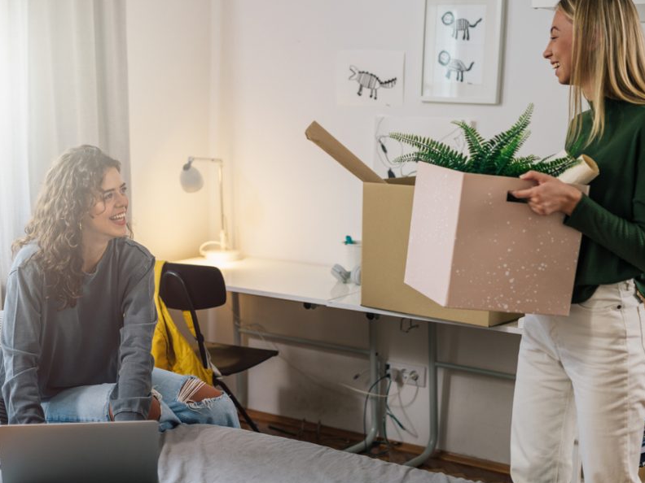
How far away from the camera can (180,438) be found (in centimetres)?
222

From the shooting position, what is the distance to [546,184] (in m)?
1.76

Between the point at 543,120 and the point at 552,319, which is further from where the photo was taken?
the point at 543,120

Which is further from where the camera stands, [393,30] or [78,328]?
[393,30]

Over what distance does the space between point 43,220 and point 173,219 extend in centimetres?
150

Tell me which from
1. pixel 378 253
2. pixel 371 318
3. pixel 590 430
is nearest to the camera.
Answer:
pixel 590 430

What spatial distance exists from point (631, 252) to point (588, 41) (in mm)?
445

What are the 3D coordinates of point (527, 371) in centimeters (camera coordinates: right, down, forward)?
(46, 29, 204)

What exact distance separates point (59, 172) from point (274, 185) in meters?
1.54

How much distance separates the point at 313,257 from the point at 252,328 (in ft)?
1.36

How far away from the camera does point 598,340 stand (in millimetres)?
1891

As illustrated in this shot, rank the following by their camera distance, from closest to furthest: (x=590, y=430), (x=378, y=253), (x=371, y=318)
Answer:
(x=590, y=430), (x=378, y=253), (x=371, y=318)

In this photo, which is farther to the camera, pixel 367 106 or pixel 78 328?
pixel 367 106

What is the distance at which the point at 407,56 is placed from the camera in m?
3.34

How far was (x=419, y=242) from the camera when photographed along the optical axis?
1.92 meters

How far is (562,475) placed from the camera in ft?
6.69

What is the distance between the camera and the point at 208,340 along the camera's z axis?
3.94 metres

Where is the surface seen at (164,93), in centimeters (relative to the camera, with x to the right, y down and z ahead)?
(-63, -59, 360)

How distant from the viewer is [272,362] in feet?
12.4

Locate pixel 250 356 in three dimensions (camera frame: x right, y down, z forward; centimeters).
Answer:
(-26, 41, 319)

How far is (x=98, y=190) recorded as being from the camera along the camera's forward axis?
224 centimetres

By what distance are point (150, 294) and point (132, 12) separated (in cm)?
151

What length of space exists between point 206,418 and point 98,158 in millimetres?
746
